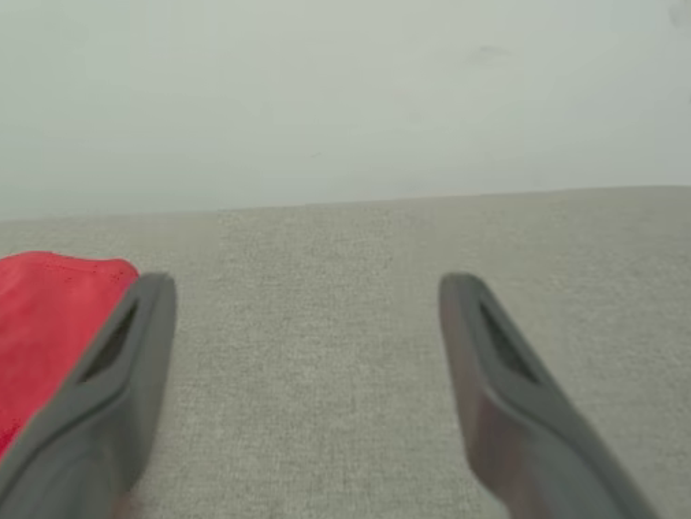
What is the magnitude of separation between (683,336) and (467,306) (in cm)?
27.7

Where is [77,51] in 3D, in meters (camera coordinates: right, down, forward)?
(-0.247, -0.193, 0.598)

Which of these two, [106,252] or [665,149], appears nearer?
[106,252]

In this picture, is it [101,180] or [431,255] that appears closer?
[431,255]

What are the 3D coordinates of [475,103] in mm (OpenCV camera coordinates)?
(119, -144, 621)

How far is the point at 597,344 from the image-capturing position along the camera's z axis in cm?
32.9

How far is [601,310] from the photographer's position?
0.35 meters

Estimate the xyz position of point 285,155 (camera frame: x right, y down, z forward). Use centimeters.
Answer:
(-5.9, -10.2, 64.6)

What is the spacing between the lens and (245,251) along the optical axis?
1.400 feet

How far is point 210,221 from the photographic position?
1.561 ft

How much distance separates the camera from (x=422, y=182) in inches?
25.88

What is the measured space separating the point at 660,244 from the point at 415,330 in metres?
0.18

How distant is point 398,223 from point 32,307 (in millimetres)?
237

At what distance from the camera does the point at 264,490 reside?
0.26 m

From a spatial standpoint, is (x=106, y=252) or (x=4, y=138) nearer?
(x=106, y=252)

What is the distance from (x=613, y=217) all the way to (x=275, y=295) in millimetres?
233

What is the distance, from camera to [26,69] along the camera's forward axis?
23.83 inches

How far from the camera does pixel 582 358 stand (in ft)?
1.05

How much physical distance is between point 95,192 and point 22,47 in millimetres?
152

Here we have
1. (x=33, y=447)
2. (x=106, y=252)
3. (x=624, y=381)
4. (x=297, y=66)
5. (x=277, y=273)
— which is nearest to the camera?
(x=33, y=447)

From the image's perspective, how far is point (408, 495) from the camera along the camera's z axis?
10.04 inches

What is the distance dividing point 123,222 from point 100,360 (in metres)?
0.43

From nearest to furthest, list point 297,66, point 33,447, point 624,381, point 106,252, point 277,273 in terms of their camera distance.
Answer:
point 33,447 → point 624,381 → point 277,273 → point 106,252 → point 297,66
